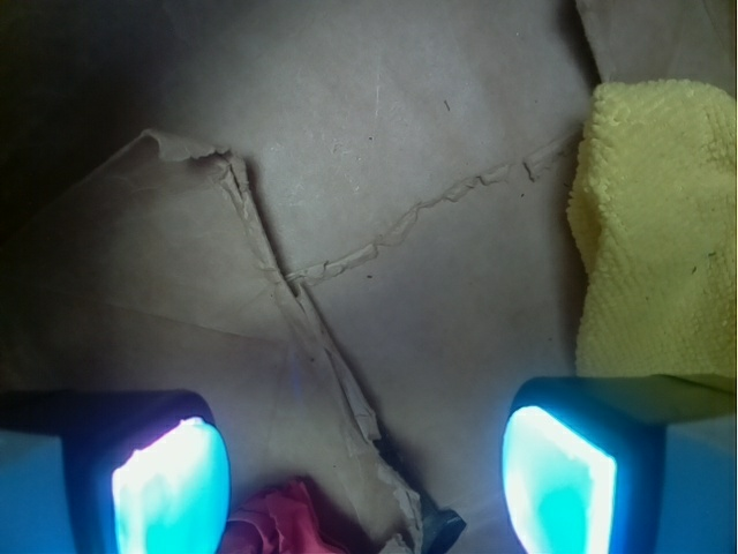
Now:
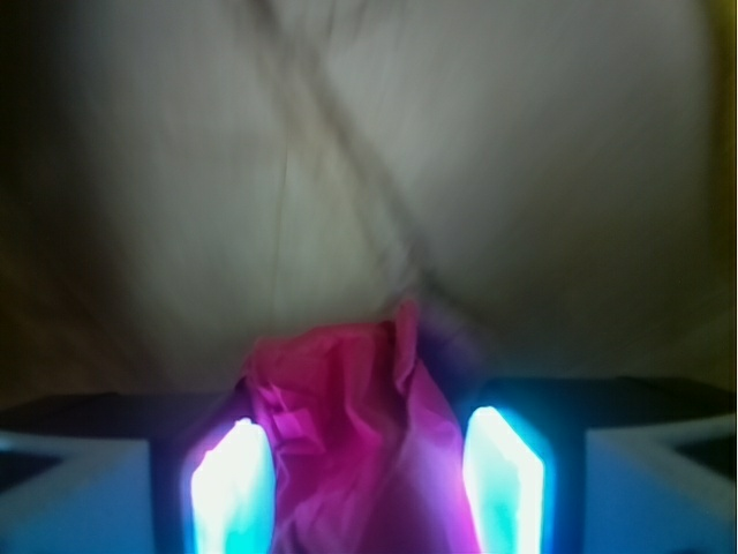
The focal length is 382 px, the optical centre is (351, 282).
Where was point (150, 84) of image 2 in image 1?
[187, 254]
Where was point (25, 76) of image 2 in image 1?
[61, 223]
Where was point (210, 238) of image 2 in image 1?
[222, 371]
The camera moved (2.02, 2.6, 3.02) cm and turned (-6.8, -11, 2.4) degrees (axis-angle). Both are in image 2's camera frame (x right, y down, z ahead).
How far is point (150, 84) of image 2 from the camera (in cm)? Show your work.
In image 1: (187, 254)
Lens distortion: too large to triangulate
Depth ≈ 8.5 cm
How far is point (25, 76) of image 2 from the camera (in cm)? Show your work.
In image 1: (61, 223)
Lens distortion: too large to triangulate
Depth ≈ 8.8 cm
